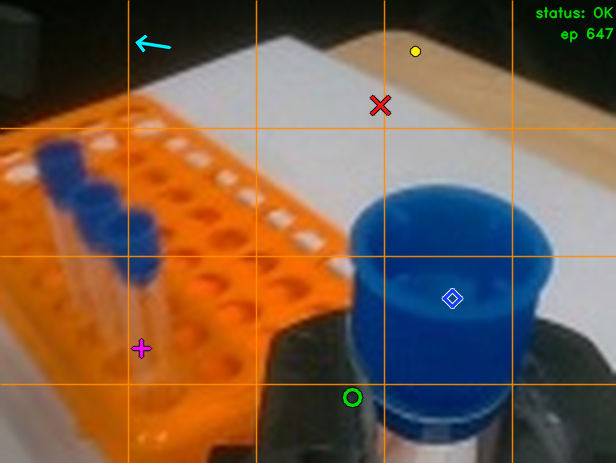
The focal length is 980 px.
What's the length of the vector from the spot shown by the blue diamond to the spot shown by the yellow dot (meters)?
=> Approx. 0.651 m.
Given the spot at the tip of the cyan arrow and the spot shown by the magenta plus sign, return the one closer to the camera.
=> The spot shown by the magenta plus sign.
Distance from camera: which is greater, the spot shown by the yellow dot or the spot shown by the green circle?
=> The spot shown by the yellow dot.
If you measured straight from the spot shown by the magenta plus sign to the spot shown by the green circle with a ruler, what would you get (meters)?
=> Approx. 0.237 m.
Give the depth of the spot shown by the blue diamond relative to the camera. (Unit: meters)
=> Approx. 0.078 m.
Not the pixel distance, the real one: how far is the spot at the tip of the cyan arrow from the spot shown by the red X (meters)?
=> Approx. 0.791 m.
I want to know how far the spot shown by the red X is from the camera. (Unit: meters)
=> Approx. 0.604 m.
